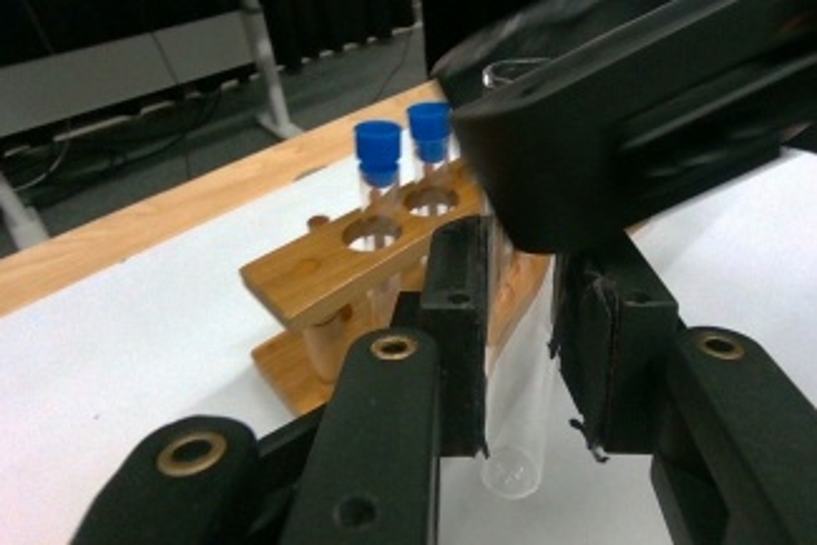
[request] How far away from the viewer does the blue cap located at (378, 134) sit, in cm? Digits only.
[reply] 18.3
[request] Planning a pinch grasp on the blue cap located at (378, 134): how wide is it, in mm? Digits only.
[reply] 13
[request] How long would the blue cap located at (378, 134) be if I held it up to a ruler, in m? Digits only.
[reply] 0.021
